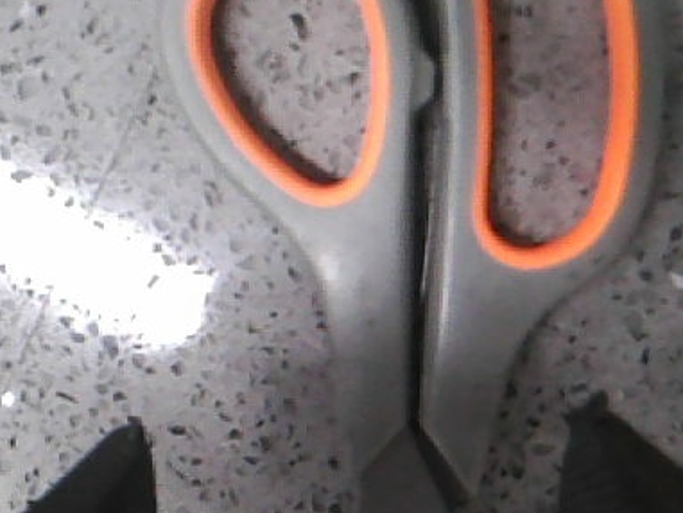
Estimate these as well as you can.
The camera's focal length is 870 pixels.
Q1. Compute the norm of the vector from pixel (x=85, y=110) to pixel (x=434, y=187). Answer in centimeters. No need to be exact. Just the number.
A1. 6

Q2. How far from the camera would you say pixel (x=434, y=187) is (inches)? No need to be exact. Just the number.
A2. 6

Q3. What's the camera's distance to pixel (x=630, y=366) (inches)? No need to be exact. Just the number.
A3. 6

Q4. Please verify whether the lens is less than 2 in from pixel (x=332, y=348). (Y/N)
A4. N

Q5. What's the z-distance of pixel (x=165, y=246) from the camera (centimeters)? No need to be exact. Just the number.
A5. 15

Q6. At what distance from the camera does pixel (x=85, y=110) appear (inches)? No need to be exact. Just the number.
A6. 6

